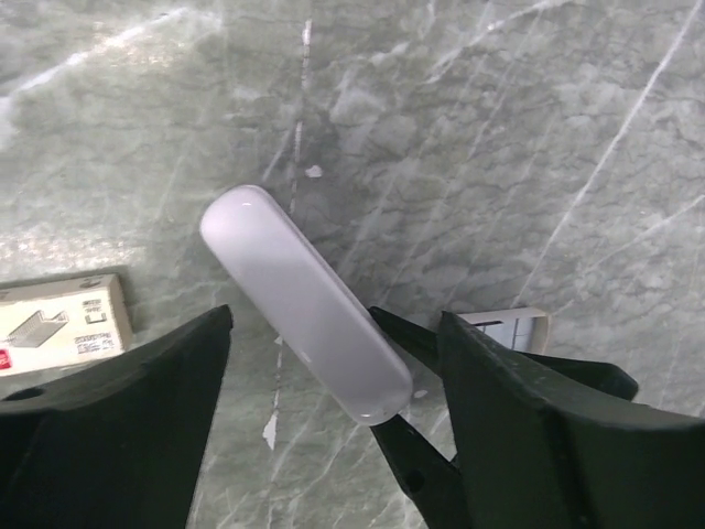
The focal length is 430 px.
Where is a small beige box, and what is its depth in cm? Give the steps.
Pixel: (69, 322)
Endpoints: (55, 282), (67, 365)
Span in pixels = sqrt((67 - 55)^2 + (365 - 282)^2) = 84 px
Real span: about 3.4 cm
Distance = focal length * real span / span in pixels = 430 * 3.4 / 84 = 17.4 cm
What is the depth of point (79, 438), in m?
0.068
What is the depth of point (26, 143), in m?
0.162
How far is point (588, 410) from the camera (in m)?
0.066
